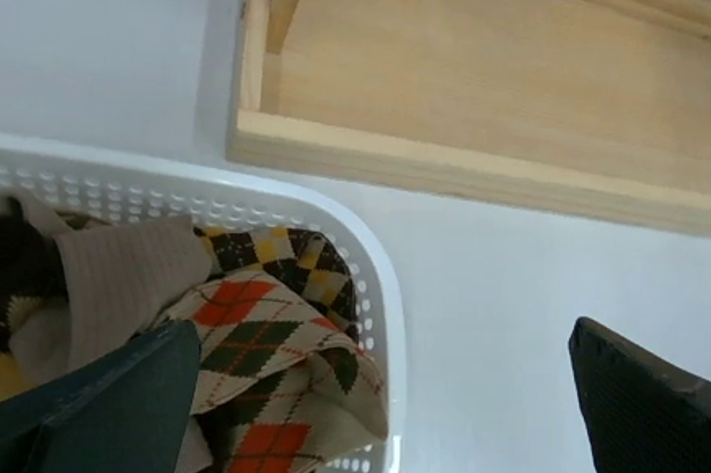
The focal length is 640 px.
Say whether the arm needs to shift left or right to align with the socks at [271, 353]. left
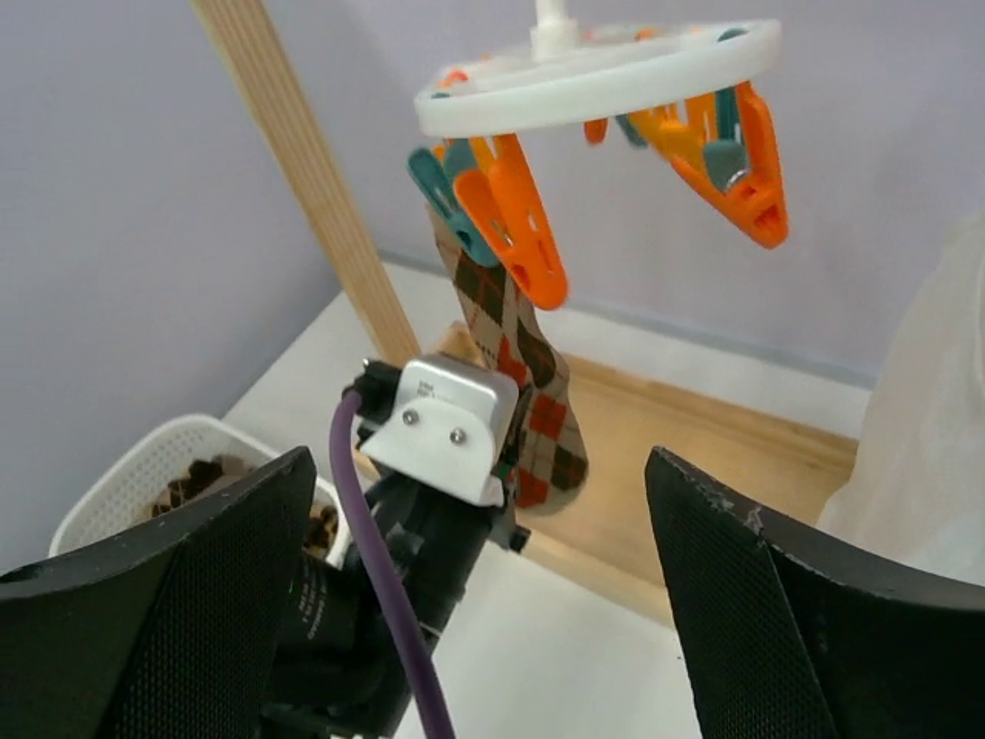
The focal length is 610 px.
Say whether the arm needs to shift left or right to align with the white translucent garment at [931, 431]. right
